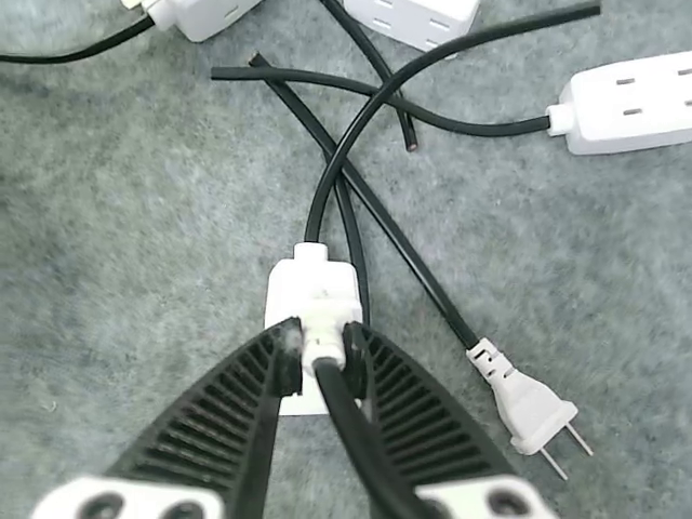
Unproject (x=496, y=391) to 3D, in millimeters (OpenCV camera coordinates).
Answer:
(54, 48, 173)

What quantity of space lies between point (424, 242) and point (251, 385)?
0.101m

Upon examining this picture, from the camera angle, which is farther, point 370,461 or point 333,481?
point 333,481

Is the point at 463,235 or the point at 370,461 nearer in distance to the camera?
the point at 370,461

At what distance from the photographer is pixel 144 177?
0.601ft

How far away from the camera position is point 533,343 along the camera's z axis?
0.602 feet

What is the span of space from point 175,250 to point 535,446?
0.142 m

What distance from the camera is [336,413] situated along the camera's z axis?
0.322 feet

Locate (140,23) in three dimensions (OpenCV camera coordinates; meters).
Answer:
(-0.076, -0.087, 0.185)

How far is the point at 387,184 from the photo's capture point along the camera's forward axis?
0.188m

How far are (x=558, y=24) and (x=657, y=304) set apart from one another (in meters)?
0.120

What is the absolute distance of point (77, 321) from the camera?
16.8 cm

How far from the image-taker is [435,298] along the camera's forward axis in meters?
0.181

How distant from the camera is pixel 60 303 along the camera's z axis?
6.63 inches

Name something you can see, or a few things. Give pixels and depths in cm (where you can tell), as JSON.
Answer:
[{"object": "loose plug", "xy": [535, 411], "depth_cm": 16.6}, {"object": "boxy outlet block", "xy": [313, 283]}, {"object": "gripped plug", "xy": [321, 351], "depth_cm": 11.9}]

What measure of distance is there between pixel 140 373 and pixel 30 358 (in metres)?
0.035

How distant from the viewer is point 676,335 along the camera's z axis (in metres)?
0.188
